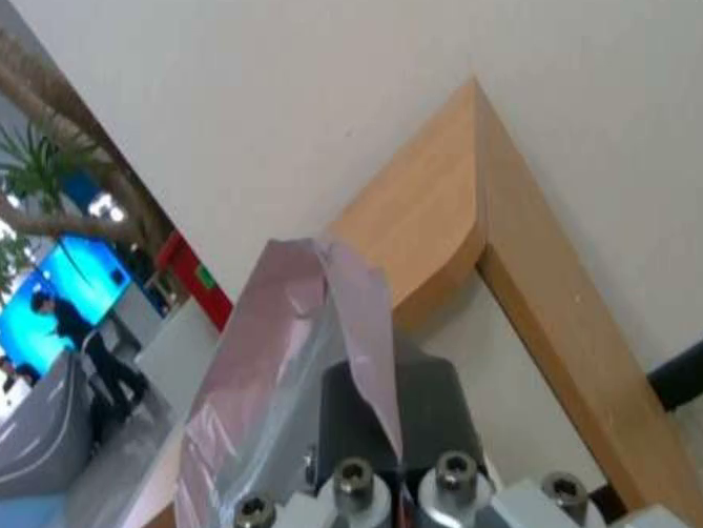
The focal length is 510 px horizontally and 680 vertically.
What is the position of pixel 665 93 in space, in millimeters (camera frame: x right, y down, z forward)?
(350, -142, 581)

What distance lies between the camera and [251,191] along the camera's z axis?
2.306ft

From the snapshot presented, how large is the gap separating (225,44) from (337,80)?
0.476 feet

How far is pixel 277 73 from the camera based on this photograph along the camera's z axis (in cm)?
64.7

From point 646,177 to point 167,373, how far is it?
93.4cm

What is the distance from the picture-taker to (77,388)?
4.645 meters

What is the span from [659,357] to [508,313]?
0.498m

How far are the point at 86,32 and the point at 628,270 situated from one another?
733 millimetres

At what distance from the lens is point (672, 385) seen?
68.2 centimetres

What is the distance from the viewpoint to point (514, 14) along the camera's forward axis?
1.905ft

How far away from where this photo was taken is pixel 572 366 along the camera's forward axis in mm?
323

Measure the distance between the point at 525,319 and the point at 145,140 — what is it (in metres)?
0.578

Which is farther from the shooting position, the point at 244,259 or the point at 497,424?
the point at 244,259

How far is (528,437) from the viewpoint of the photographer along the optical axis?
0.337 metres

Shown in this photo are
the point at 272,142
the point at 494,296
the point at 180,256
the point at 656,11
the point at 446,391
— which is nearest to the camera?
the point at 446,391

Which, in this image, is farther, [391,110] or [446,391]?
[391,110]

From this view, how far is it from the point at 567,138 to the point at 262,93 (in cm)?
37.4

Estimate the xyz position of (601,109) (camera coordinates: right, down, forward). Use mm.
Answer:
(286, -132, 597)

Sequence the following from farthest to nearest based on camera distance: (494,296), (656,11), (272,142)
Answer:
(272,142) → (656,11) → (494,296)

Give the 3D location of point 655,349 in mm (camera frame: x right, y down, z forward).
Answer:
(403, 86, 680)

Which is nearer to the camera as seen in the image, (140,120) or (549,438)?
(549,438)

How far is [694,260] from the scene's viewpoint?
635 millimetres

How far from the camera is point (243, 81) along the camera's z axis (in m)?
0.657
